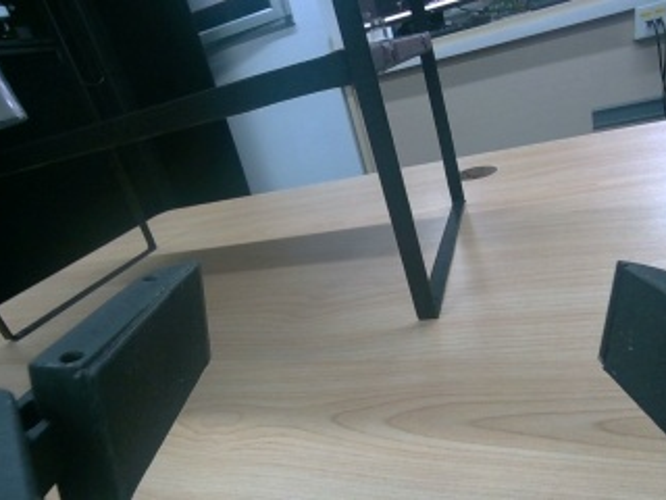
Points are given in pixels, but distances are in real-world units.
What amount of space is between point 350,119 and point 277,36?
0.391 meters

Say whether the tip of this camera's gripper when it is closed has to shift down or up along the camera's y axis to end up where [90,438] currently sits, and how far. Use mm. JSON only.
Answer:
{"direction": "down", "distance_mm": 18}

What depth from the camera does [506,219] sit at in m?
0.328

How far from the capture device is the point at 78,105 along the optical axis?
5.376 ft

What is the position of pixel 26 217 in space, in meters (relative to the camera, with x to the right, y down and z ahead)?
(-0.925, -0.098, 1.424)

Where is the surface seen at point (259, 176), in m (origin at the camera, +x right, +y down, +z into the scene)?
(-0.304, -0.307, 1.907)

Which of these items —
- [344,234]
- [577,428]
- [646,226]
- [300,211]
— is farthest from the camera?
[300,211]

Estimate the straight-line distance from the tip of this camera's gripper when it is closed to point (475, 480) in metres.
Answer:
0.079

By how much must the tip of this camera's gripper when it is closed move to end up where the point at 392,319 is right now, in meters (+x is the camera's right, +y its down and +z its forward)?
(0.016, 0.032, 0.135)

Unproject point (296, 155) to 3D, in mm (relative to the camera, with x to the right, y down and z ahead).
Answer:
(-142, -376, 1813)

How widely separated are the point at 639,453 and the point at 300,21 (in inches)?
67.43

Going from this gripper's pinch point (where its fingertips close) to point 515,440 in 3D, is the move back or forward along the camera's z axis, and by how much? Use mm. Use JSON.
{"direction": "forward", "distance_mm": 38}

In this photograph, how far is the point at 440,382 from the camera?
0.619ft

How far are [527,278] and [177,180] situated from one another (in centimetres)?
171.6

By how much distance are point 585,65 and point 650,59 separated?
176mm

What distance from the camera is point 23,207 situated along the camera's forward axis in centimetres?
141.8

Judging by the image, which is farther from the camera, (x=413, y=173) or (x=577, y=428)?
(x=413, y=173)

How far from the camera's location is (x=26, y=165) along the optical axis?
0.946 feet

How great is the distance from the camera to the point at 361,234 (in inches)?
15.52

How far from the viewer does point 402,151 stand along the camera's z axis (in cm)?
170.5

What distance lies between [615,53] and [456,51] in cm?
48.2

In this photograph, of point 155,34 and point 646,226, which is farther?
point 155,34

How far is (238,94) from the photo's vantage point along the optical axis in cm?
21.8

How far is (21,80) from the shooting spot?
4.814 feet

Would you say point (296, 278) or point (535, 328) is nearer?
point (535, 328)

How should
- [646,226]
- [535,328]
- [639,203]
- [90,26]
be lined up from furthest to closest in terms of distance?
[90,26]
[639,203]
[646,226]
[535,328]

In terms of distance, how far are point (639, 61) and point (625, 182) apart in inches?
51.85
